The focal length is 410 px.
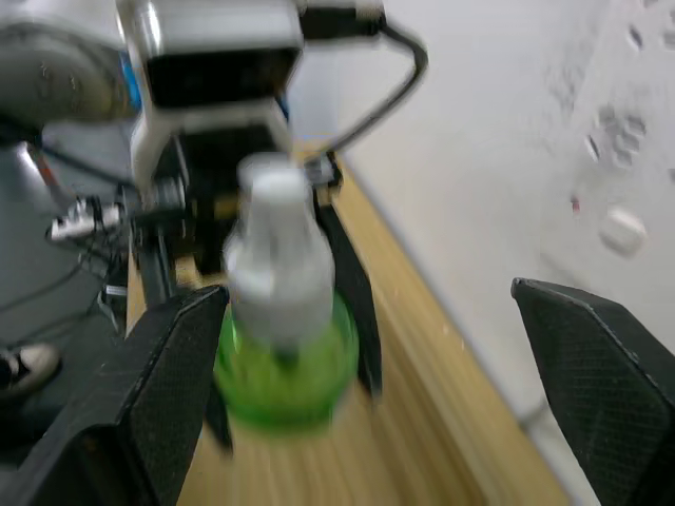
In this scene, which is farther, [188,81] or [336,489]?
[336,489]

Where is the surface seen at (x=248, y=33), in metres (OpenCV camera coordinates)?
(-0.024, -0.058, 0.108)

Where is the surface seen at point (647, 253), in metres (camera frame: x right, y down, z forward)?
(0.142, 0.000, 0.186)

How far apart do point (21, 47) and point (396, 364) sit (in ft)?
1.06

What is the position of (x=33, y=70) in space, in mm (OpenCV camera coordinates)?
(-156, -94, 208)

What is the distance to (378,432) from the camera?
1.007 feet

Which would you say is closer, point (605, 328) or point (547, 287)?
point (605, 328)

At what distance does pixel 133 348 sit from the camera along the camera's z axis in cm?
6.8

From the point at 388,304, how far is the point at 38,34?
0.32 m

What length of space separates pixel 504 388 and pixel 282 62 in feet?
1.07

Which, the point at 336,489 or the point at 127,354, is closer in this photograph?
the point at 127,354

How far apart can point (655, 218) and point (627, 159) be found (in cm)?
3.0

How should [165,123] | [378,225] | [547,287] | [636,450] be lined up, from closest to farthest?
1. [636,450]
2. [547,287]
3. [165,123]
4. [378,225]

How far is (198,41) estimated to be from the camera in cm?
10.3

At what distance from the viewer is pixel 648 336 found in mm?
68

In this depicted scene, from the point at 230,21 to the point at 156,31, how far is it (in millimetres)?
19

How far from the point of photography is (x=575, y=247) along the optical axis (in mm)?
246

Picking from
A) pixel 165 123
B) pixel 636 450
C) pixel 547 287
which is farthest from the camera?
pixel 165 123

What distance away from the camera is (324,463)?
290 mm

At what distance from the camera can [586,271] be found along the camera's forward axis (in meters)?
0.23

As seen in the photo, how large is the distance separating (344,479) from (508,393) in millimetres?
156

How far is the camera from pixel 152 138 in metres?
0.14

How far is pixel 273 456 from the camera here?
29.2 centimetres
